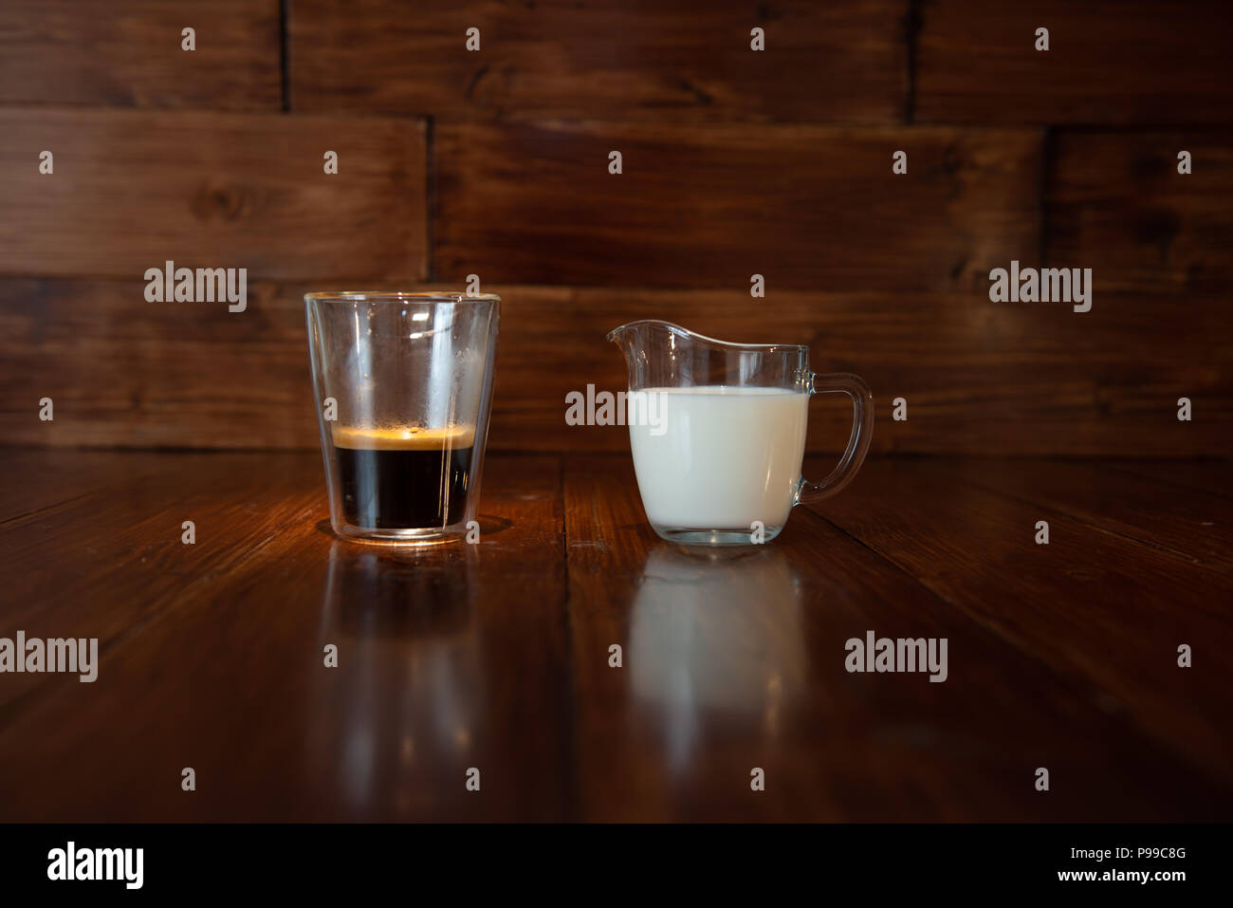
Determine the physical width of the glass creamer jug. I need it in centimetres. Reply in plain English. 11.8 centimeters, roughly.
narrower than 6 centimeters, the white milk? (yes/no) No.
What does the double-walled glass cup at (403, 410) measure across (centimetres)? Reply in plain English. Somewhere near 7.4 centimeters.
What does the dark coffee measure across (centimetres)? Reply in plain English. Something like 5.6 centimeters.
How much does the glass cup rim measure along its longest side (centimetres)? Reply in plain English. Maybe 8.3 centimeters.
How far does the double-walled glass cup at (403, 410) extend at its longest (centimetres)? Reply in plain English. I'd put the double-walled glass cup at (403, 410) at 10.6 centimeters.
